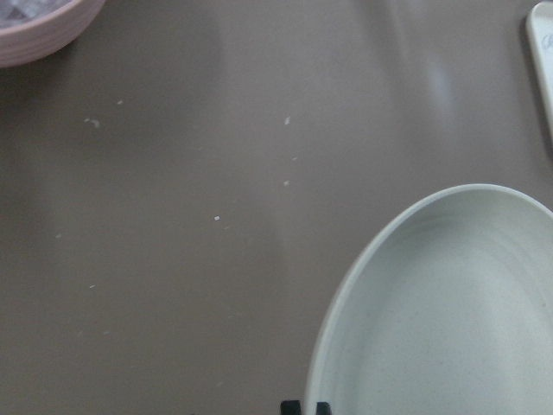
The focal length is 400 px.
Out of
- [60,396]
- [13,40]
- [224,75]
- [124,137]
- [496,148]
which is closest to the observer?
[13,40]

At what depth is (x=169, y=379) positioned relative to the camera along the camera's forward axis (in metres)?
0.302

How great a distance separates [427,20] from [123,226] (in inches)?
15.10

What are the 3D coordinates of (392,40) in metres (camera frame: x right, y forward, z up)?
(0.122, 0.422, 0.178)

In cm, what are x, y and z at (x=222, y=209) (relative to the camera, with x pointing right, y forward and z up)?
(-4.6, 33.6, 0.0)

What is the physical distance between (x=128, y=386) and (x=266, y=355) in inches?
4.18

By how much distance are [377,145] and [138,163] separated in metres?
0.223

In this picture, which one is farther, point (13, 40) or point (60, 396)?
point (60, 396)

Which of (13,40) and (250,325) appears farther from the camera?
(250,325)

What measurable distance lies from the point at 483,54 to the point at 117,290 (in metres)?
0.458

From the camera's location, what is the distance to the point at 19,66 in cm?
30.7

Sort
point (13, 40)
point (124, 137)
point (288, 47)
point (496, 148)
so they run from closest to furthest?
point (13, 40) → point (124, 137) → point (288, 47) → point (496, 148)

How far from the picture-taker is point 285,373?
0.329m

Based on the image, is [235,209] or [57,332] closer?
[57,332]

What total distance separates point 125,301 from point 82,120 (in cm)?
14.4

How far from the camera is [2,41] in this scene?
0.238m

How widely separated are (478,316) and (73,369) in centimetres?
26.8

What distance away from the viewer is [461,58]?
448 millimetres

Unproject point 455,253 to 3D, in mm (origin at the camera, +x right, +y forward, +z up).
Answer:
(96, 215, -23)

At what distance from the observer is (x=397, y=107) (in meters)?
0.410

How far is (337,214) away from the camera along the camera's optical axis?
0.368m

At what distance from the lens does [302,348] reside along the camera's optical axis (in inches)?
13.27

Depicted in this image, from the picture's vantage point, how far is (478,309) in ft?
0.724
